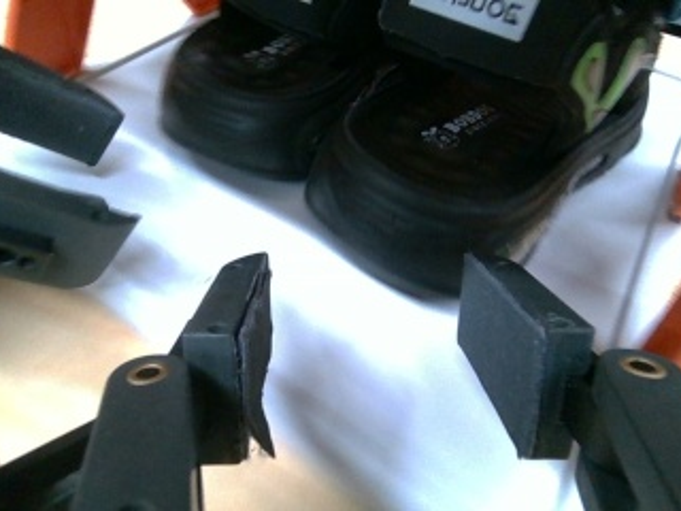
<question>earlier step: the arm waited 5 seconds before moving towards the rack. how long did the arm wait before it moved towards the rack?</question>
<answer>it waited 5 seconds.</answer>
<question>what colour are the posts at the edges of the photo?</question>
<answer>they're orange.</answer>
<question>What depth does the camera see the black sandals at [475, 160] at, in cm?</question>
<answer>13.3 centimetres.</answer>
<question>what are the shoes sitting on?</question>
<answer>they're sitting on a white shelf-like surface.</answer>
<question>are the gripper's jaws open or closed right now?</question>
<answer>the jaws are open, with a gap between them.</answer>
<question>Let me check the distance from the white shelf at [347, 320] to the black sandals at [475, 160]. Report lengths in cm.</question>
<answer>5.9 centimetres.</answer>
<question>Looking at this photo, what's the depth of the white shelf at [347, 320], in cm?</question>
<answer>13.8 centimetres.</answer>
